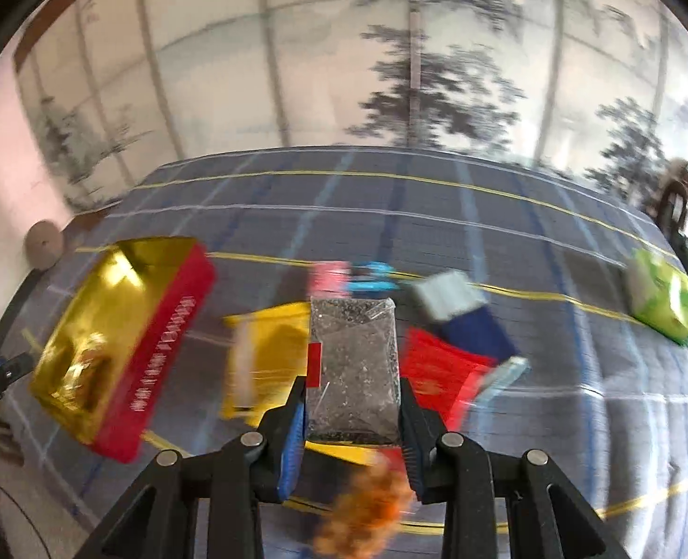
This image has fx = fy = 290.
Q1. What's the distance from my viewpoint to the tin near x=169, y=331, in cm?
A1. ~22.8 centimeters

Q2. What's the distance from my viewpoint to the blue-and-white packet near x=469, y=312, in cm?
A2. ~22.6 centimeters

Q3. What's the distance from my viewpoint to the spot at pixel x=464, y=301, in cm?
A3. ~23.3 centimeters

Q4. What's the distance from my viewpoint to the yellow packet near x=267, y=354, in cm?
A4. ~21.0 centimeters

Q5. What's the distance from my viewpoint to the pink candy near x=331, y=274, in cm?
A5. ~25.5 centimeters

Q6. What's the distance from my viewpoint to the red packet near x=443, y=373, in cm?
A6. ~17.3 centimeters

